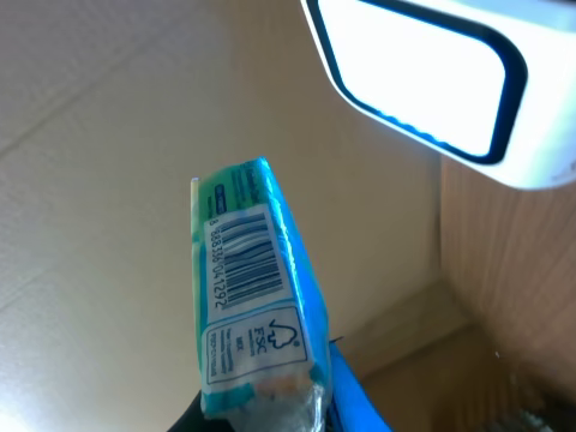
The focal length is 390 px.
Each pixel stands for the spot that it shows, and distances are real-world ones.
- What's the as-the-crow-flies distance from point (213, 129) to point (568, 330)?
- roughly 375 millimetres
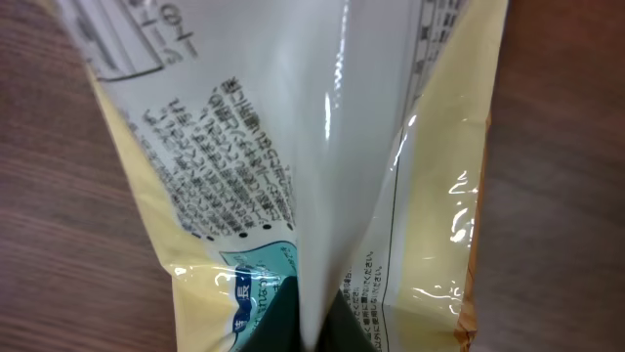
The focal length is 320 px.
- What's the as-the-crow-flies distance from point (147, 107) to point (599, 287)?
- roughly 167 millimetres
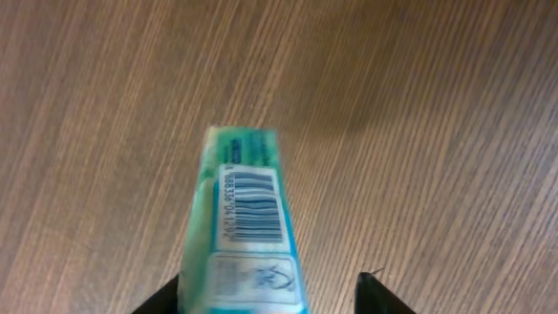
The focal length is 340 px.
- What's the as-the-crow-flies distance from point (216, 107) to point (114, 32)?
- roughly 96 millimetres
